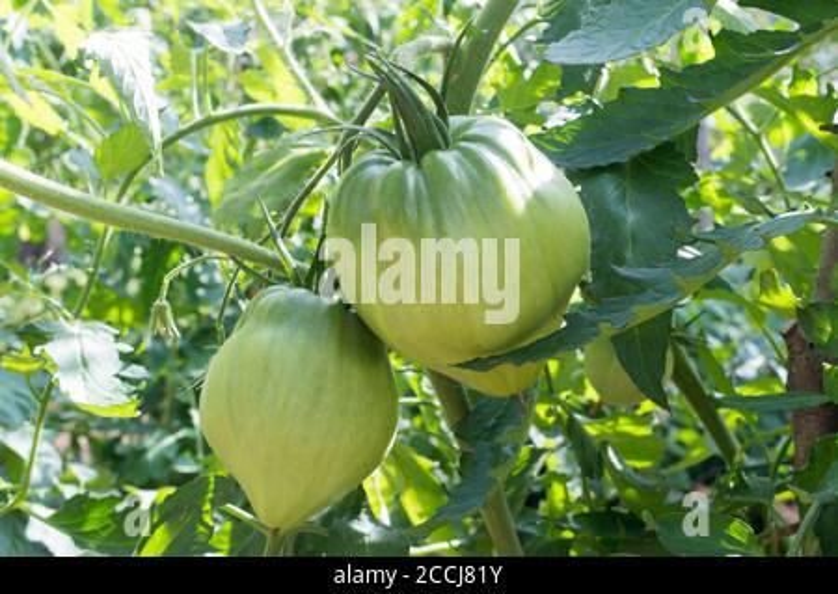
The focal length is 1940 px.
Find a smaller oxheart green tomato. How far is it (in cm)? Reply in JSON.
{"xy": [298, 405], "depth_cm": 71.7}
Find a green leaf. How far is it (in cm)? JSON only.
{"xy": [654, 289], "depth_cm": 69.9}
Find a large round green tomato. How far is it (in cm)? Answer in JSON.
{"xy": [459, 213], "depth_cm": 69.2}
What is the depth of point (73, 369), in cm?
87.7
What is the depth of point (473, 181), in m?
0.698
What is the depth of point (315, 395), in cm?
72.1
